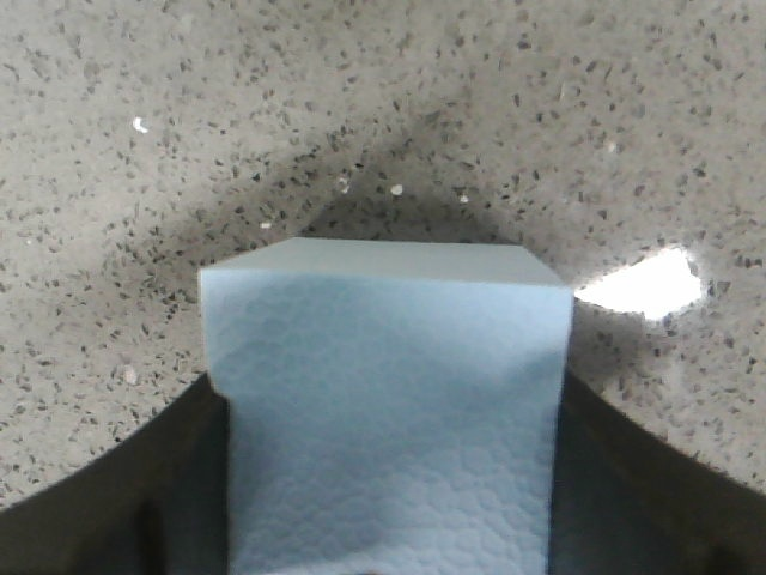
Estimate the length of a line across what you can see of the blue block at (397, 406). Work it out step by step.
True size ≈ 5.3 cm
Edge pixels: (231, 406), (557, 406)
Size in the image = 557 − 231 = 326 px
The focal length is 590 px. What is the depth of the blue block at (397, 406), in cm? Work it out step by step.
Distance from the camera = focal length × true size / size in the image = 590 × 5.3 / 326 = 9.6 cm
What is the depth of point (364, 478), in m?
0.096
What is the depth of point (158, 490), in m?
0.072
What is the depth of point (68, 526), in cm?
6.4
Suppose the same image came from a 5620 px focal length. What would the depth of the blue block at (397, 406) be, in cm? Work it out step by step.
Distance from the camera = focal length × true size / size in the image = 5620 × 5.3 / 326 = 91.4 cm
